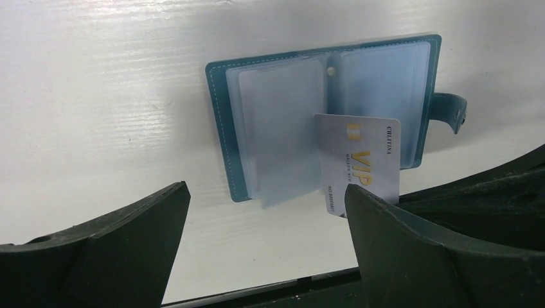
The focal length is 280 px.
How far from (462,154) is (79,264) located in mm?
273

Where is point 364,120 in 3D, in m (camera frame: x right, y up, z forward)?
(0.051, 0.021, 0.163)

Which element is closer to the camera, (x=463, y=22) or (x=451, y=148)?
(x=463, y=22)

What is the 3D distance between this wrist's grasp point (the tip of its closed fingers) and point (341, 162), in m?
0.064

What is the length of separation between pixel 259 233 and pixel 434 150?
163 mm

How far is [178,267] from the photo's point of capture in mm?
243

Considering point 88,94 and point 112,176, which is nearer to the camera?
point 88,94

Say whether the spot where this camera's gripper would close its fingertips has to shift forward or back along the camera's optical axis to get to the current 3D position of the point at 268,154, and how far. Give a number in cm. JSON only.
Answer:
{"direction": "forward", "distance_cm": 5.6}

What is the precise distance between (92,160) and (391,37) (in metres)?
0.217

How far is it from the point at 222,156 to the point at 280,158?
4.2 centimetres

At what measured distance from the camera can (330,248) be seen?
0.265 metres

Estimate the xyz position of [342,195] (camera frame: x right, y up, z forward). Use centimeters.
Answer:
(4.7, -2.7, 20.0)

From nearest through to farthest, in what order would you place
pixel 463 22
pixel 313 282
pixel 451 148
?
pixel 463 22 → pixel 451 148 → pixel 313 282

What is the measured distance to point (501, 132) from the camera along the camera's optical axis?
23.6cm

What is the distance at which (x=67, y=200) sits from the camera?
196 millimetres

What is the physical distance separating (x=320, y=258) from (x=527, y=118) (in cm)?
21.8

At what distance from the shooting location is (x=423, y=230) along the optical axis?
83 mm

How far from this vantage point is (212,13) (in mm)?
160

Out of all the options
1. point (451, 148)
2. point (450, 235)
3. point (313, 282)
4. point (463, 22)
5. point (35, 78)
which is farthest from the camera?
point (313, 282)

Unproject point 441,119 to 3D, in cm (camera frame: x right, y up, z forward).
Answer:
(12.4, 2.8, 20.8)

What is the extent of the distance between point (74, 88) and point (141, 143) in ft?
0.160

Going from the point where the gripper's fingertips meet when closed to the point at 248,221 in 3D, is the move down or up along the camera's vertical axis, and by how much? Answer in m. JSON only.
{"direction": "down", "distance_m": 0.037}

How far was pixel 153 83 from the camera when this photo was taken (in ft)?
0.562

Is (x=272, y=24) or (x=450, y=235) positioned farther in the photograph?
(x=272, y=24)

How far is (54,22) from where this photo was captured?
14.9 centimetres

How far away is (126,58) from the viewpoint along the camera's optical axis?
0.163 meters

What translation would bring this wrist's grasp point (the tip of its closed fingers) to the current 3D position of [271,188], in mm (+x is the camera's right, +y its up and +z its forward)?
(1, -9, 72)
